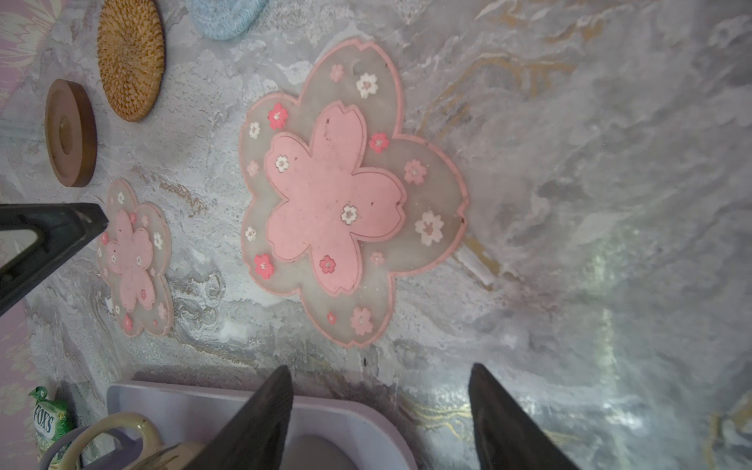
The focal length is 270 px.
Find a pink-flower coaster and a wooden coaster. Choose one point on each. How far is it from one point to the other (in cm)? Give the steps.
Pink-flower coaster: at (353, 217), depth ~ 14.7 cm
Wooden coaster: at (69, 113), depth ~ 28.9 cm
Difference in the image plane ~ 34.3 cm
Depth difference = 28.9 - 14.7 = 14.2 cm
Distance = sqrt(difference in the image plane**2 + depth difference**2) = sqrt(34.3**2 + 14.2**2) = 37.1 cm
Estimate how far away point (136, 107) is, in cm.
23.2
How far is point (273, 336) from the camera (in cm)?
18.6
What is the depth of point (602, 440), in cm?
10.5
